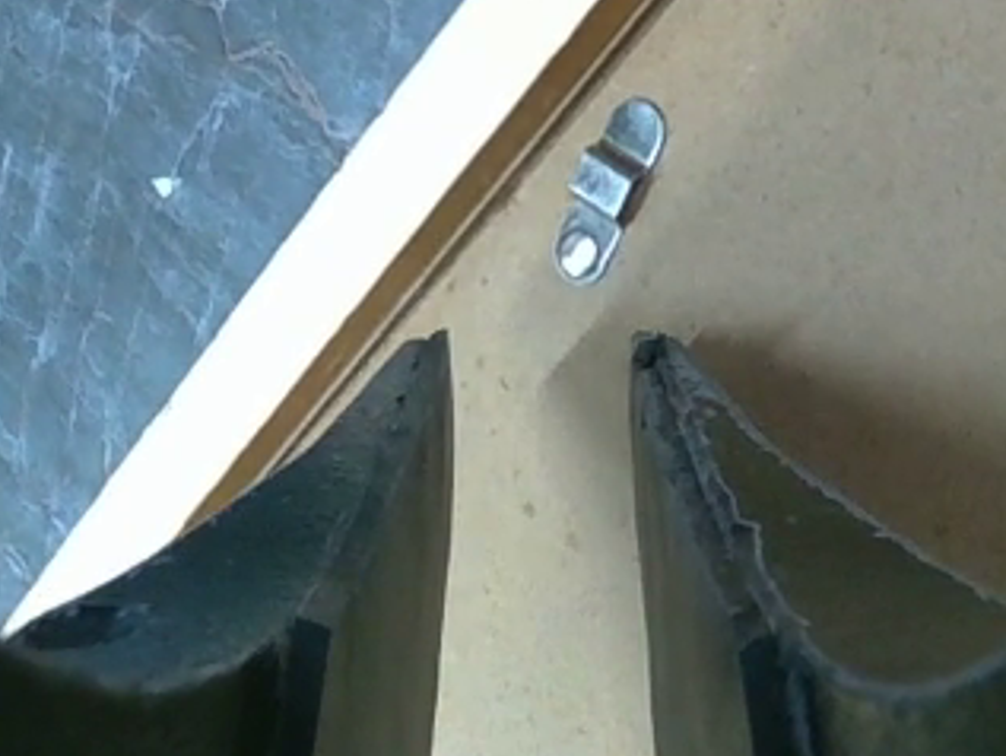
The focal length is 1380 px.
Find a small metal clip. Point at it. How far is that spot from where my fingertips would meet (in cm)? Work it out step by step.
Where the fingertips would meet: pixel (539, 366), depth ≈ 15.0 cm
Small metal clip: pixel (623, 160), depth ≈ 15.6 cm
Ahead = object depth − fingertip depth = 15.6 − 15.0 = 0.6 cm
Right of the fingertips ≈ 0.9 cm
Down from the fingertips ≈ -2.3 cm
Straight-line distance = √(ahead² + right² + down²) = √(0.6² + 0.9² + (-2.3)²) = 2.5 cm
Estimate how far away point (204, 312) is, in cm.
21.6
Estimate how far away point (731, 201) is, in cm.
14.9
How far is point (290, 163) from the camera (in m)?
0.205
